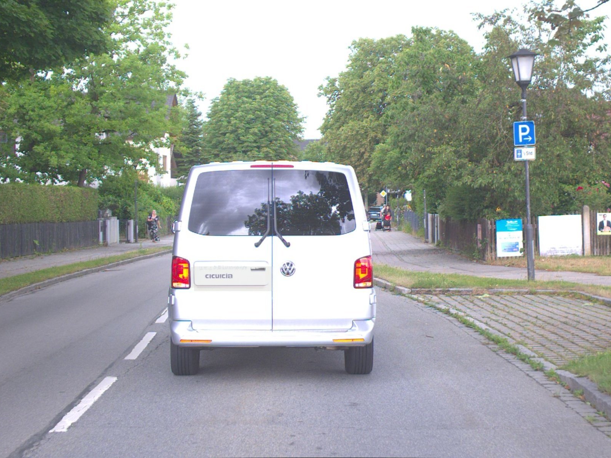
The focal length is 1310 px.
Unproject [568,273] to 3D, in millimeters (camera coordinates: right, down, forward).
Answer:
(5382, 909, 26731)

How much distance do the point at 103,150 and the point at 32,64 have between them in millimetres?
28247

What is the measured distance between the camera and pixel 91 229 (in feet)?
162

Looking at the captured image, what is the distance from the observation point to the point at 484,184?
30438mm

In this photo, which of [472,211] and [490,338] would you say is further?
[472,211]

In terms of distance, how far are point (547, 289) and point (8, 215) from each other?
20.4m

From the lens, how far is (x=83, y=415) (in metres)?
9.88

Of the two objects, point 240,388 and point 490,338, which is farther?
point 490,338

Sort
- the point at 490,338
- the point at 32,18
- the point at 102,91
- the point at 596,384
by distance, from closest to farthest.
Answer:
1. the point at 596,384
2. the point at 490,338
3. the point at 32,18
4. the point at 102,91

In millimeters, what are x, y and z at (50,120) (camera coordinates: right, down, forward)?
(-9551, -4027, 49024)

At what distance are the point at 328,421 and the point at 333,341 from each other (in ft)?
5.08

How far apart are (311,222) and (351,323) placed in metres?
0.91

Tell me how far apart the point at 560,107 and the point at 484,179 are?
2.94 metres

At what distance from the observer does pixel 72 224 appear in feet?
152

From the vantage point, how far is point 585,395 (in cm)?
1084

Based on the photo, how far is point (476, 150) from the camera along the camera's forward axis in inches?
1242

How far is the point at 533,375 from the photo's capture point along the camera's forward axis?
1212cm

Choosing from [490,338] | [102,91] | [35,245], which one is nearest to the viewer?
[490,338]

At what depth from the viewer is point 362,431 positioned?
928 cm

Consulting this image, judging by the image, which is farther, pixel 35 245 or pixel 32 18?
pixel 35 245

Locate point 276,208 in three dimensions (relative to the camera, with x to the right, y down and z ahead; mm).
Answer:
(-244, -167, 11043)

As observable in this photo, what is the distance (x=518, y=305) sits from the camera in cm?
1999

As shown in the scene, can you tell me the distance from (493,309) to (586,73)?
1238 cm
